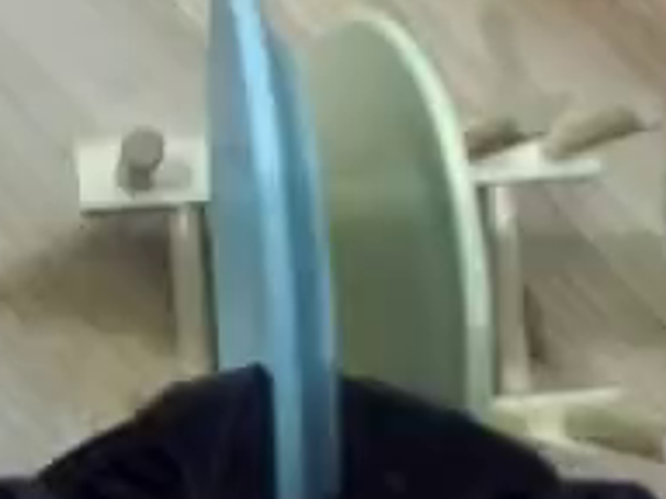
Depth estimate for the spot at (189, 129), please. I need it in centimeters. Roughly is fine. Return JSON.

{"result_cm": 31}

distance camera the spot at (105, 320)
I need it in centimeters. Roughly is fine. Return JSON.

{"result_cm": 30}

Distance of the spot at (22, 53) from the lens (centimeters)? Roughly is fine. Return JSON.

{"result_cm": 30}

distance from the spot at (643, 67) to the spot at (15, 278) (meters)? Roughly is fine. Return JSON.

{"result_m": 0.17}

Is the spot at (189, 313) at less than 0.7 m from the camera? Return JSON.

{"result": true}

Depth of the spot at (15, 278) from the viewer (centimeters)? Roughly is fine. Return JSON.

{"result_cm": 30}

